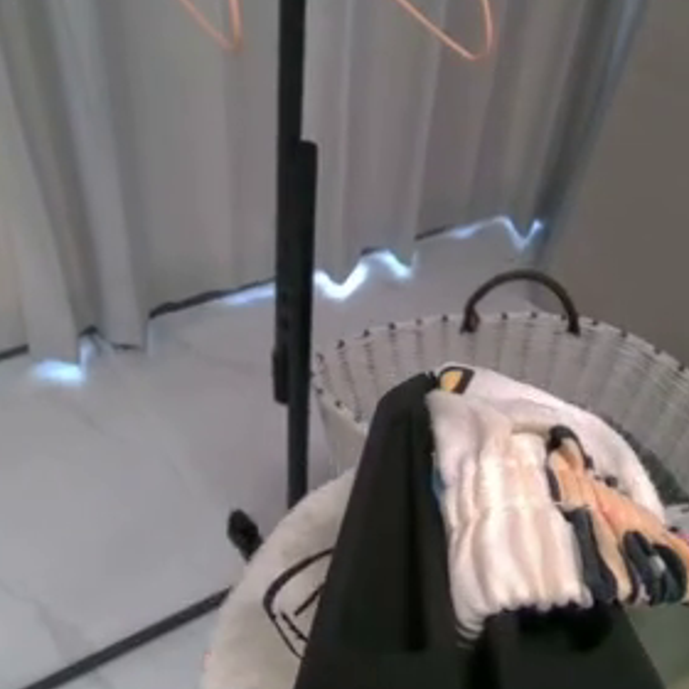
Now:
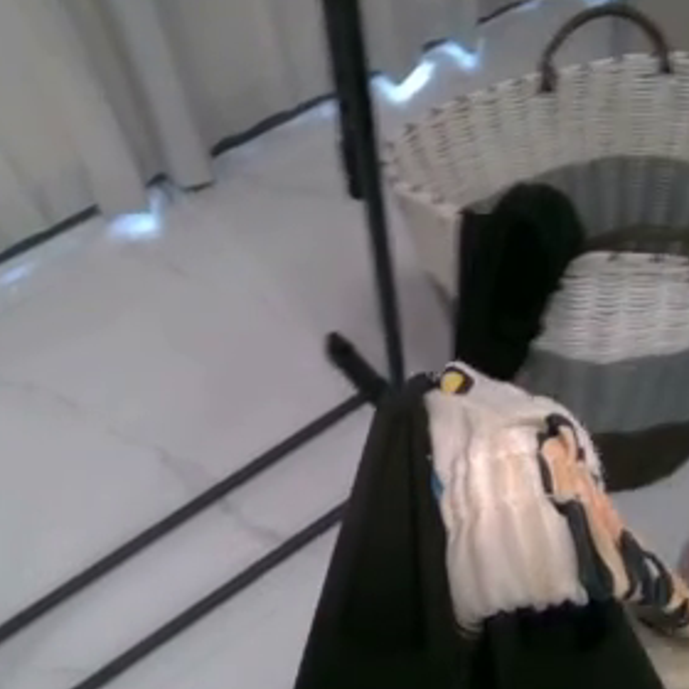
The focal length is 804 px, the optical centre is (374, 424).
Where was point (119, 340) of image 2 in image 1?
[19, 486]
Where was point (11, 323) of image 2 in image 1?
out of view
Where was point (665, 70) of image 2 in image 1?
[573, 331]
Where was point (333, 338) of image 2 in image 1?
[238, 516]
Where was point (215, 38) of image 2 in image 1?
[171, 215]
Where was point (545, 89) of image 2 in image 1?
[467, 329]
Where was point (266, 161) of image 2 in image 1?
[200, 331]
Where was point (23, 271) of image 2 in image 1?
out of view
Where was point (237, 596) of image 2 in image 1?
out of view
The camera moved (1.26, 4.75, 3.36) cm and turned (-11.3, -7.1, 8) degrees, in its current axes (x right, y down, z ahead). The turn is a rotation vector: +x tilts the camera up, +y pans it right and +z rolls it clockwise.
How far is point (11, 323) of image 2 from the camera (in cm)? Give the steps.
Same point in image 1: out of view, so can't triangulate
Depth ≈ 141.3 cm
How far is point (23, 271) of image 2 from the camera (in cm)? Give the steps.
Same point in image 1: out of view, so can't triangulate
Depth ≈ 148.3 cm
